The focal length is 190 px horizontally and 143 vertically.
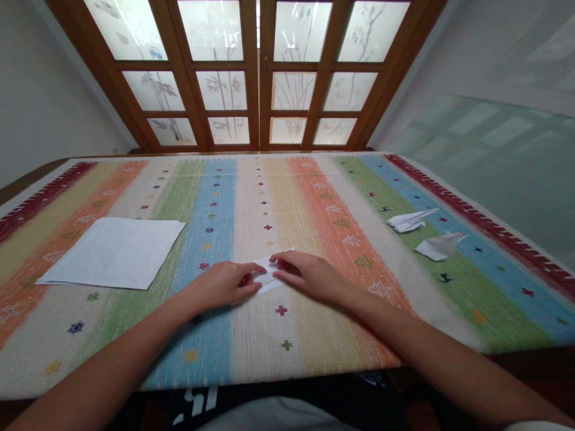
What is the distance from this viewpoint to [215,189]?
0.58 metres

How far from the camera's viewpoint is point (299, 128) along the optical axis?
2.08 meters

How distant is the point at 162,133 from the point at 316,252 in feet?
7.95

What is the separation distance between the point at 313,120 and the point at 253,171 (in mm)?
1719

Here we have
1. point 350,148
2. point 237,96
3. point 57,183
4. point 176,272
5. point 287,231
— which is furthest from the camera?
point 350,148

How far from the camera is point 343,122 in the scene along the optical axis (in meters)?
2.06

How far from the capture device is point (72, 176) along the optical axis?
578 millimetres

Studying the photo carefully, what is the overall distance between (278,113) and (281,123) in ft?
0.47

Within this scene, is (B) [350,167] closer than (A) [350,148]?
Yes

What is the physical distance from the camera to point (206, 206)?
51.5 cm

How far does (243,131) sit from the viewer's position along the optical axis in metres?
1.99

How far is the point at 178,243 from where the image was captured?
40.7 cm

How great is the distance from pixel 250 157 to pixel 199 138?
1658 mm

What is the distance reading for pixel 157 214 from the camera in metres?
0.47

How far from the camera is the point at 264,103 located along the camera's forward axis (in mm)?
1763

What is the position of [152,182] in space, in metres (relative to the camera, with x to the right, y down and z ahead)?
(-0.455, -0.147, 0.573)

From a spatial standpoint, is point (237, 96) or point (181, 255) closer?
point (181, 255)

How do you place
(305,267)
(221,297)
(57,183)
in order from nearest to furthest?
(221,297), (305,267), (57,183)

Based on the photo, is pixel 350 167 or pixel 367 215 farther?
pixel 350 167

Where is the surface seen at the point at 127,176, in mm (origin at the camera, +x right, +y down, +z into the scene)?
(-571, -184, 594)

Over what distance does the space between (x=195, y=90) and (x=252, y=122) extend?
605 millimetres

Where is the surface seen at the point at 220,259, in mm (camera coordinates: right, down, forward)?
(-149, 129, 392)

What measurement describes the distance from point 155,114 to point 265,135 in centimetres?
113.0
